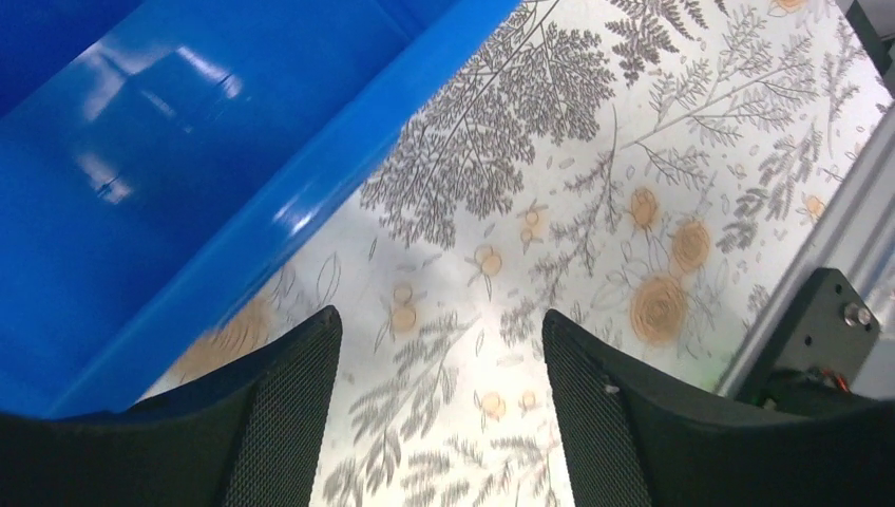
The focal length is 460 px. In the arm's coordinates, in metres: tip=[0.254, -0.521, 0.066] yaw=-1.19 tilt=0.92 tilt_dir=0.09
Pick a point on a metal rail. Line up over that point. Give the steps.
Metal rail: at (843, 243)
Going straight down, the gripper lands at: (402, 300)
Gap right in the image ≈ 0.295 m
Gap up in the image ≈ 0.029 m
Image right, in the arm's axes = (cos(yaw), sin(yaw)) = (cos(-1.19), sin(-1.19)) = (0.372, -0.928)
Image up, in the arm's axes = (-sin(yaw), cos(yaw)) = (0.928, 0.372)
Move = gap right × image right + gap up × image up = 0.295 × (0.372, -0.928) + 0.029 × (0.928, 0.372) = (0.137, -0.263) m
Goal = tip + move = (0.254, -0.521) + (0.137, -0.263) = (0.391, -0.784) m
Length of the move = √(0.137² + (-0.263)²) = 0.297 m
Lined up already (within 0.02 m)? 0.297 ≥ 0.02, so no
